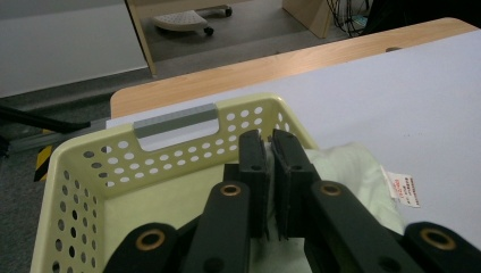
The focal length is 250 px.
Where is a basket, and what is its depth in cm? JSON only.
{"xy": [79, 165], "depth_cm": 22.2}
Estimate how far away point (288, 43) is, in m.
1.623
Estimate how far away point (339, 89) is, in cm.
38.7
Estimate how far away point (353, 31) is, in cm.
169.0
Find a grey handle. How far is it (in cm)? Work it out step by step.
Location: (175, 121)
Edge pixels: (135, 130), (217, 110)
Span in the image = sqrt((217 - 135)^2 + (130 - 110)^2) = 84 px
True span: about 7.8 cm
Depth = focal length * true span / span in the image = 250 * 7.8 / 84 = 23.2 cm
